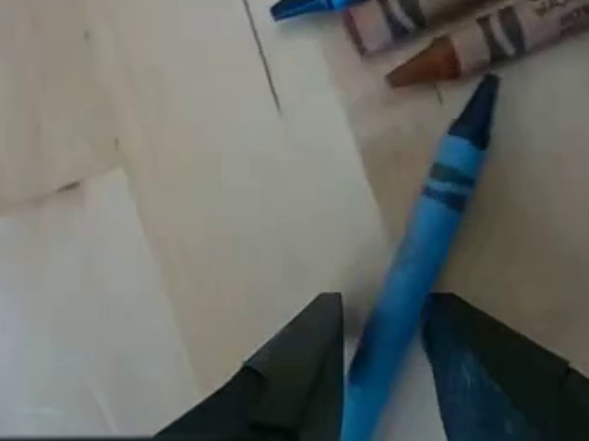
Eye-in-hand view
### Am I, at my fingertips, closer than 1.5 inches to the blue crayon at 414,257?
yes

